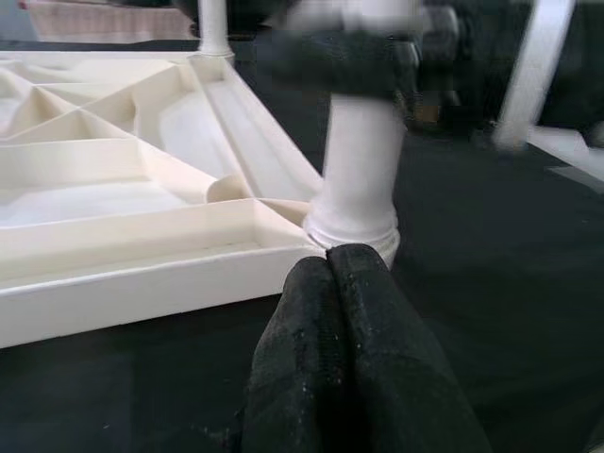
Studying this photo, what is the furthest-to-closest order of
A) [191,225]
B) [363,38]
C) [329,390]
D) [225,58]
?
[225,58] → [191,225] → [363,38] → [329,390]

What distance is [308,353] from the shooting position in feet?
0.201

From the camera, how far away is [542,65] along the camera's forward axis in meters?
0.129

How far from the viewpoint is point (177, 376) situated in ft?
0.570

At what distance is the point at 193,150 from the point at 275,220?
0.161 metres

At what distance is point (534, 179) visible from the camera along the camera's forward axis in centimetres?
36.8

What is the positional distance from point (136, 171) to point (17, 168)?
0.081m

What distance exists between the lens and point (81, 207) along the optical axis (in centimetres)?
27.5

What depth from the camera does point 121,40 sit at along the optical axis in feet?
3.915

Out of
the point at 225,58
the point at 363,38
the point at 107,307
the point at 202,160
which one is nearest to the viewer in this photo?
the point at 363,38

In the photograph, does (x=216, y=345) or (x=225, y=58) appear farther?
(x=225, y=58)

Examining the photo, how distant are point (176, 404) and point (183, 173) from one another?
0.548 feet

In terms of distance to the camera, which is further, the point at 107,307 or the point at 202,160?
the point at 202,160

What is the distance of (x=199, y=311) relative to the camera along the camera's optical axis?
205 millimetres

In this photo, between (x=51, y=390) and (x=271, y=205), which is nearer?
(x=51, y=390)

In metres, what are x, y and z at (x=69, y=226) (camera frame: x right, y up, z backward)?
(-0.129, 0.000, -0.207)

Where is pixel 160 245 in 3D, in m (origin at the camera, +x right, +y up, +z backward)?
(-0.088, -0.011, -0.229)

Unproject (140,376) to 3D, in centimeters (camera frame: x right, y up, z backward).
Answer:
(-7.6, -6.7, -17.2)

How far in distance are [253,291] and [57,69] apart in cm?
45.5

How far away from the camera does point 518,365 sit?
0.194m

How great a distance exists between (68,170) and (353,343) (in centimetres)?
30.8

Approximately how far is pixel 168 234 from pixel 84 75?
37.9 cm

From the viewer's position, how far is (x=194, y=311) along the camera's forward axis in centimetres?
20.4
